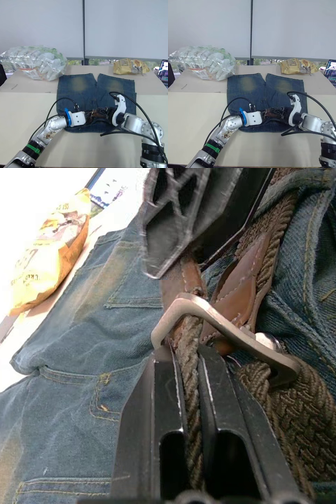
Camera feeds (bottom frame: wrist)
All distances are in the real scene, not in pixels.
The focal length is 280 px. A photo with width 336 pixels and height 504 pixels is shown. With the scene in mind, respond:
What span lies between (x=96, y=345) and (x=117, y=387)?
0.071 metres

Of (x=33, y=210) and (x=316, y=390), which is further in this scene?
(x=33, y=210)

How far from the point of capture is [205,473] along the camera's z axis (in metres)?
0.063

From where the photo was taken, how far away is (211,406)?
6.4 cm

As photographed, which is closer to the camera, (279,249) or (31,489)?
(279,249)

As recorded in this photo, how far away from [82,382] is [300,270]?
18.6 centimetres

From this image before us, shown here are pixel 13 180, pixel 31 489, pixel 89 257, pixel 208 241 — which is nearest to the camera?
pixel 208 241

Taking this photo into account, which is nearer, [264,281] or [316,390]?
[316,390]

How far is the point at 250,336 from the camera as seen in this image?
0.089 m

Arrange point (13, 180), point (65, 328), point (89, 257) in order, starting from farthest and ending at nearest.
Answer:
point (13, 180) → point (89, 257) → point (65, 328)

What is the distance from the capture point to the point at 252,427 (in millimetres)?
62

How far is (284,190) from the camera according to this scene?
119 millimetres

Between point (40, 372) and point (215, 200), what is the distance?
273mm

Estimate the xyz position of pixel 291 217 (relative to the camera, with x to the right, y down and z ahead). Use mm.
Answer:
(52, -50, 116)

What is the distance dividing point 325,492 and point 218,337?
0.167 feet

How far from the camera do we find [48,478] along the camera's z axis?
7.47 inches

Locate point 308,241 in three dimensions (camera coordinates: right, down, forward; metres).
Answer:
(0.054, -0.037, 0.107)

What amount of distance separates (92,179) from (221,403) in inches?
36.85

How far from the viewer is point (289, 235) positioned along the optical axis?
0.373 ft

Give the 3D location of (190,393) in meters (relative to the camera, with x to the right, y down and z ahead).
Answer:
(0.006, 0.015, 0.070)

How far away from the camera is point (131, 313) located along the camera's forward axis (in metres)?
0.248

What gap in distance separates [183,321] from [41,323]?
0.393m

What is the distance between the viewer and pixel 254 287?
0.354 feet
